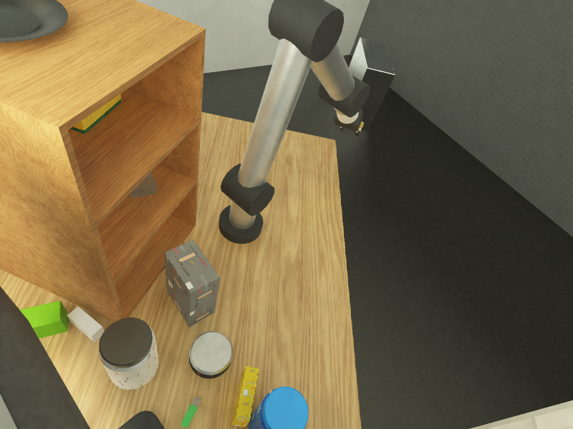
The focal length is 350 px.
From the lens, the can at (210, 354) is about sixty-nine centimetres away.
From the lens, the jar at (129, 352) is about fifty-seven centimetres away.
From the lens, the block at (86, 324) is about sixty-eight centimetres away.
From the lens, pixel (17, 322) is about forty-two centimetres away.
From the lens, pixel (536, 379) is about one hundred eighty-four centimetres away.
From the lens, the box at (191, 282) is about sixty-four centimetres away.
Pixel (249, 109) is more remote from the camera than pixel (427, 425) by one hundred twenty-one centimetres.
